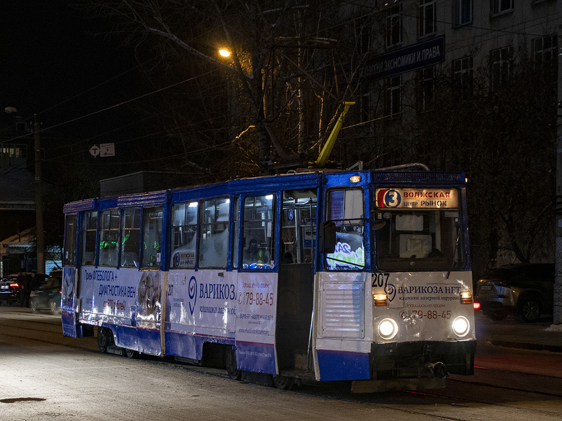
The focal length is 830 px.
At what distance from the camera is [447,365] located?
9.68 metres

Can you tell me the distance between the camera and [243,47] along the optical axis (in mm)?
25344

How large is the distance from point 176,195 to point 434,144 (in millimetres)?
15321

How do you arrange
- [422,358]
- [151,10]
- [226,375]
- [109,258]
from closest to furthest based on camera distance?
[422,358]
[226,375]
[109,258]
[151,10]

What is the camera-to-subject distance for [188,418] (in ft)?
28.4

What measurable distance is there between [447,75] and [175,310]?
20863 millimetres

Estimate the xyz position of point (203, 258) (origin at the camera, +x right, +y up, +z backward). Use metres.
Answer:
(-1.16, -0.72, -12.48)

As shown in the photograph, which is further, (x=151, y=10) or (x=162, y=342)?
(x=151, y=10)

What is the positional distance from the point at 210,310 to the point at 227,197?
1.67 m

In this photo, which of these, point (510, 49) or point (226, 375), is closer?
point (226, 375)

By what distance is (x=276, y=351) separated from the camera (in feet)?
34.3

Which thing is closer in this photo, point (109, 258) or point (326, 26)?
point (109, 258)

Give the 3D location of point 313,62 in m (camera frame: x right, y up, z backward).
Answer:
(1.09, 4.95, -27.64)

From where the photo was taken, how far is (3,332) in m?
21.1

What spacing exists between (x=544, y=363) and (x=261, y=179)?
6.44 meters

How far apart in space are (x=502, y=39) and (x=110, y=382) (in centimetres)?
2394

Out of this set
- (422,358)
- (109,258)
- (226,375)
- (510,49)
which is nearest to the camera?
(422,358)

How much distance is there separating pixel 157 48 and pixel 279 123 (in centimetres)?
461

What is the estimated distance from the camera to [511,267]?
22984mm

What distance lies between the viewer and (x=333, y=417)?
8.59 m

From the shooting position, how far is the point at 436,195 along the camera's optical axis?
9.96 metres

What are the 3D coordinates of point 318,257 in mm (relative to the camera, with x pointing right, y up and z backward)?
(459, -573, -10086)

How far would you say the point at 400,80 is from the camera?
34.4m
